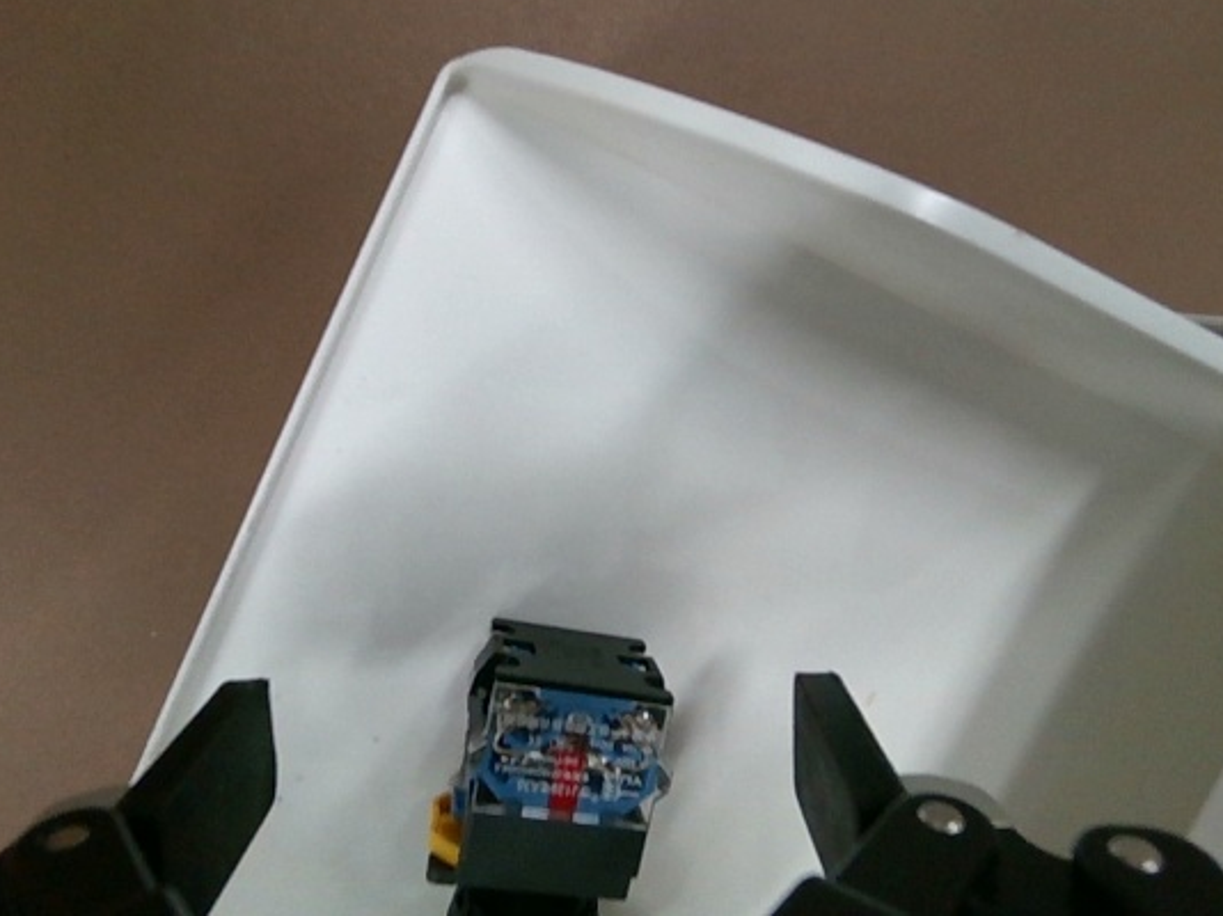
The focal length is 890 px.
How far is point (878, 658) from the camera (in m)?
0.198
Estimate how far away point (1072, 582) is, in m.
0.184
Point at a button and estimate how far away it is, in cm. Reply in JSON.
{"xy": [566, 766], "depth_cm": 16.9}
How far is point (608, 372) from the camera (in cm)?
18.1
